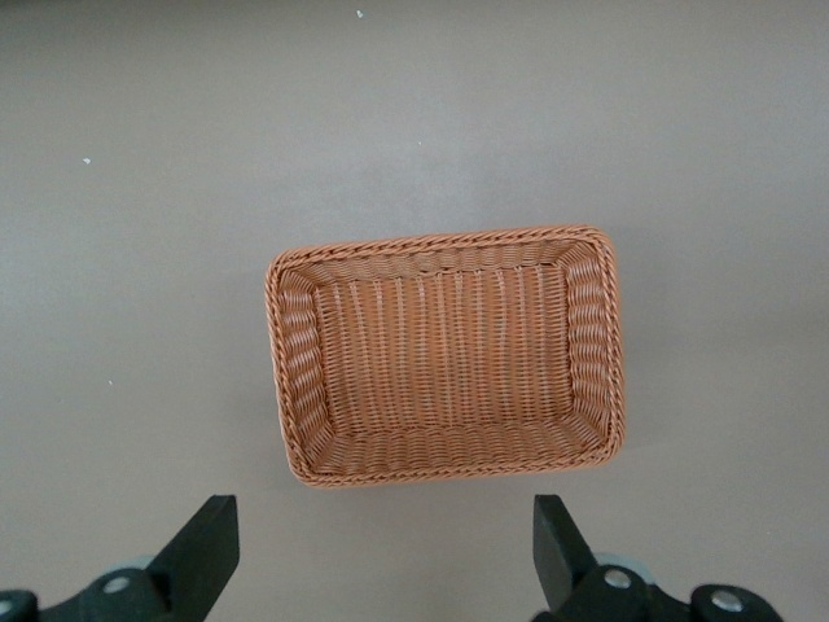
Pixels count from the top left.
Not the length, the width: how wide is the basket? Tell me briefly. The real width of the basket is roughly 24 centimetres.
